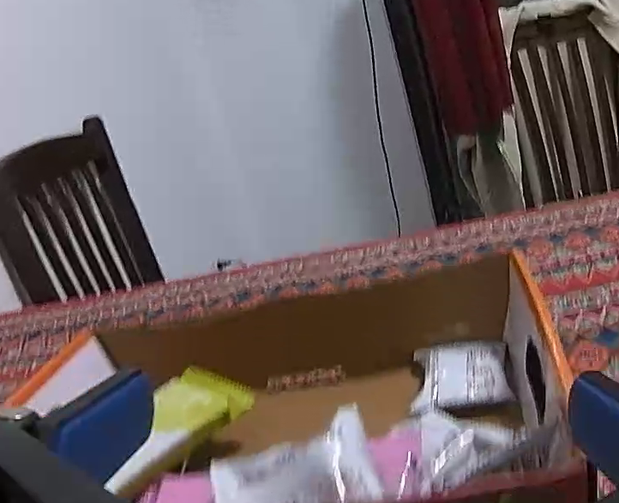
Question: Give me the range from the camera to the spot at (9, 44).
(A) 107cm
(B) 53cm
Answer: (A)

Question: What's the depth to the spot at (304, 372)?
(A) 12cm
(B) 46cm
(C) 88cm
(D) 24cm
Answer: (B)

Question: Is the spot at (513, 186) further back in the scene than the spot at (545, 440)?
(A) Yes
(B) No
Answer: (A)

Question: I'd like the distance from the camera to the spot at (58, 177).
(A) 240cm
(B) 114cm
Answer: (B)

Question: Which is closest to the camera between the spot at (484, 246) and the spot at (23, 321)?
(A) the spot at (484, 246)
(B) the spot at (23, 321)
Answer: (A)

